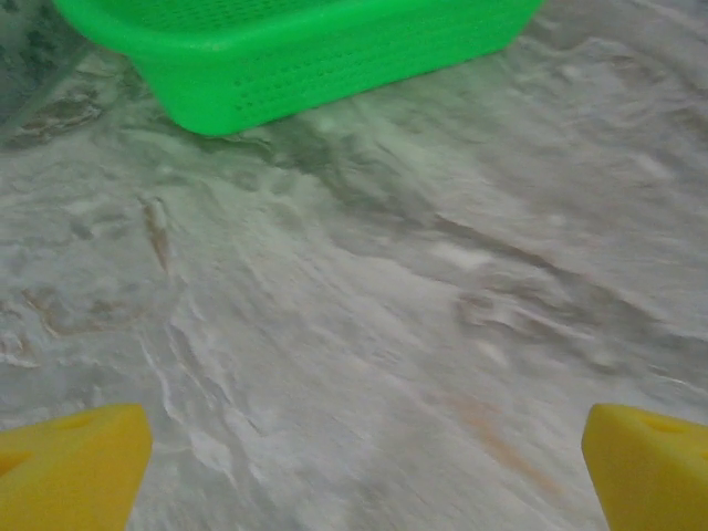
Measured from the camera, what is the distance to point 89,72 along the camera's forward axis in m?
0.30

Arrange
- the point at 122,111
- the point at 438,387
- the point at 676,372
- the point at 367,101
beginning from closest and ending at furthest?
the point at 438,387 → the point at 676,372 → the point at 122,111 → the point at 367,101

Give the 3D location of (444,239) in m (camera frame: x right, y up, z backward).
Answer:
(0.055, 0.017, -0.283)

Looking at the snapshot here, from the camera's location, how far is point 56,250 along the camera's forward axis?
24.1cm

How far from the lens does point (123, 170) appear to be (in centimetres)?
27.1

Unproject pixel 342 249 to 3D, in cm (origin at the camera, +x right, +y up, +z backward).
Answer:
(-1.0, 1.0, -26.8)

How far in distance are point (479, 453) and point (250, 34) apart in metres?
0.24

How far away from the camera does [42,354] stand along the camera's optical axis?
216mm

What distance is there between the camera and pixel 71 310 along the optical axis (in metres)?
0.23

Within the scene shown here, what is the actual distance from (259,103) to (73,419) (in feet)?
0.75

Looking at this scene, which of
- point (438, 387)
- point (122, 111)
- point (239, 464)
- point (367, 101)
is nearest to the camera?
point (239, 464)

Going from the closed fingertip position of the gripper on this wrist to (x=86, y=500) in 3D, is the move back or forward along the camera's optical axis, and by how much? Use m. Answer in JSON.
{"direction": "back", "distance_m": 0.018}

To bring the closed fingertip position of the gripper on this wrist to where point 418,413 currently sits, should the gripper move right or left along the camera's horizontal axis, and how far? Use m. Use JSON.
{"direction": "right", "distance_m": 0.030}

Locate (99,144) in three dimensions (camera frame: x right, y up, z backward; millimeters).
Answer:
(-168, 79, -277)

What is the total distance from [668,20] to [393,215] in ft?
1.34

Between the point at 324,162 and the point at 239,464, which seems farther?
the point at 324,162

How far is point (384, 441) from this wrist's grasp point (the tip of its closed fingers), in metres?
0.14

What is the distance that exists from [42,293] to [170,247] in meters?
0.07

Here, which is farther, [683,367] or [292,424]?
[683,367]

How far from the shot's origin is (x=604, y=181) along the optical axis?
0.33 m

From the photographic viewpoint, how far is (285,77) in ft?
0.83

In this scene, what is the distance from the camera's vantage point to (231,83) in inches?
9.35

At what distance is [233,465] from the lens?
0.676 feet

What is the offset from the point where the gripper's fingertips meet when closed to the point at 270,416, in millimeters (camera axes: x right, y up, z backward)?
(-46, -41, -125)

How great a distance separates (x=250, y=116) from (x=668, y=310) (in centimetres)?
30.1

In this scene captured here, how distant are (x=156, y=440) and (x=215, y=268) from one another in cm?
9.5

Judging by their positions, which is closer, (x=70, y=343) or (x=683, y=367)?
(x=70, y=343)
